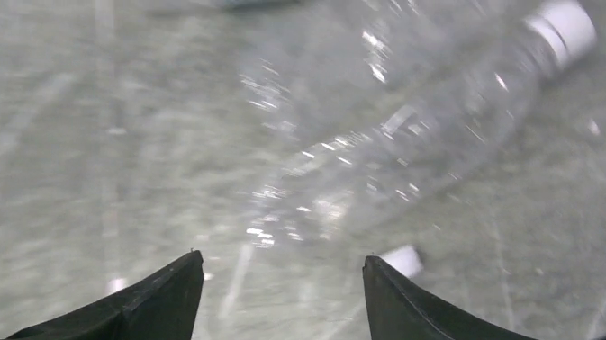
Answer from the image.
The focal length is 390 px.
<question>Would moving the gripper left take it toward the small round cap located at (560, 22)? (yes/no)</question>
<answer>no</answer>
<question>Look at the bottle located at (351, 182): is the small round cap located at (560, 22) to its left or its right in the photo?</question>
<answer>right</answer>
<question>Image-space vertical direction of the small round cap located at (560, 22) relative to the bottle: up or down?</question>
<answer>up</answer>
